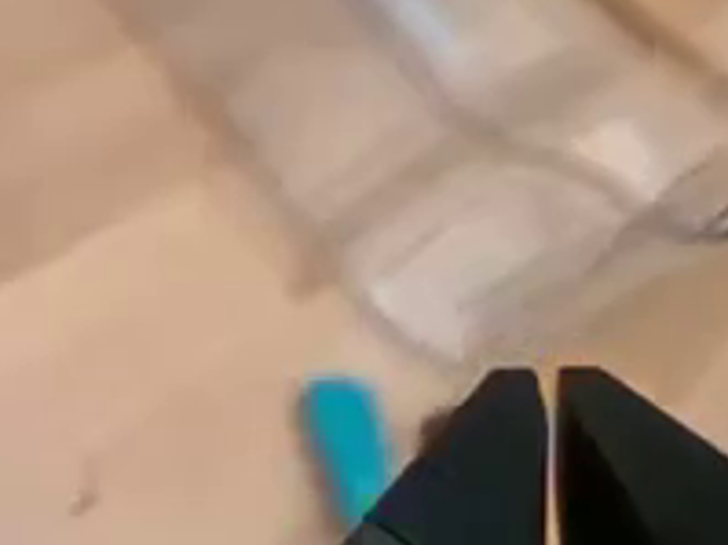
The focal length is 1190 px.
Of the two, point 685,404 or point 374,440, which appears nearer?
point 374,440

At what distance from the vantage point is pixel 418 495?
0.252 ft

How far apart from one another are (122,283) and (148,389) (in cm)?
3.0

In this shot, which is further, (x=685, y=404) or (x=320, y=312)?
(x=685, y=404)

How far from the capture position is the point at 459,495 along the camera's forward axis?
7.6cm

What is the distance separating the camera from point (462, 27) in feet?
1.366

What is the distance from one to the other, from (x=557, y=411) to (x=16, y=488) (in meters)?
0.212

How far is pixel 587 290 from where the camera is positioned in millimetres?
383

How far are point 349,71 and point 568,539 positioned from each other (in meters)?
0.306

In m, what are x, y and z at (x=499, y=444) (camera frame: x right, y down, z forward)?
(0.010, 0.012, 0.085)

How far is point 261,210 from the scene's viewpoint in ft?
1.131

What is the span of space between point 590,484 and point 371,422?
24.1 centimetres

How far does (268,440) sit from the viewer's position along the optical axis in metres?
0.312

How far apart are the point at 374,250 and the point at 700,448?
27.2 cm

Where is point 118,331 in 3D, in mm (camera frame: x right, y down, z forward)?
(-62, 15, 309)

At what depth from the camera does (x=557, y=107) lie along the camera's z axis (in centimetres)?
41.8

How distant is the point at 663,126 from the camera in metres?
0.439

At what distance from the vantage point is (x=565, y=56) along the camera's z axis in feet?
1.421

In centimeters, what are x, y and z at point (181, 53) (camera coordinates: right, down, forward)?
(-5.5, -6.6, 35.9)

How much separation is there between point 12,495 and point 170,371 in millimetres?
51

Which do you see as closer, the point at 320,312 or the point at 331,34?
the point at 320,312
